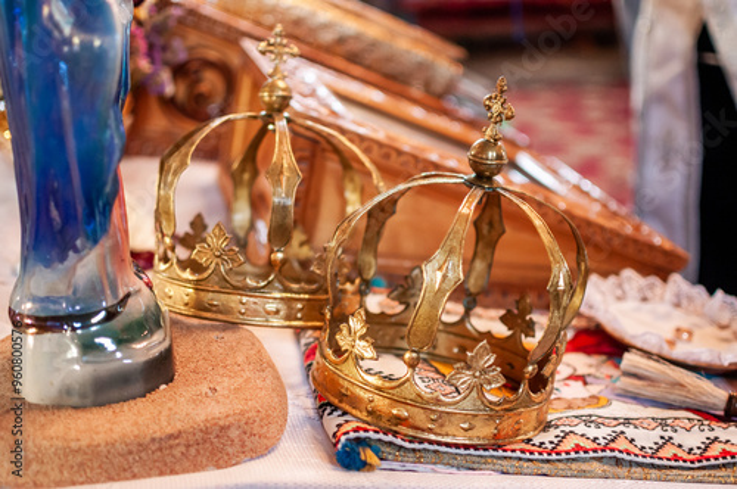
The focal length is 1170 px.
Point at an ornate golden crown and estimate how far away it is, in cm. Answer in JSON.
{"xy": [420, 329], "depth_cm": 81.0}
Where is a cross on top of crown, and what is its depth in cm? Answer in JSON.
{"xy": [497, 111], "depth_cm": 84.2}
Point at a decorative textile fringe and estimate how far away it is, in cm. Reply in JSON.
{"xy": [358, 455], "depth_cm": 80.5}
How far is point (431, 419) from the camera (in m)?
0.812
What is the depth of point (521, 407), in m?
0.832
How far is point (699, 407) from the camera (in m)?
0.949
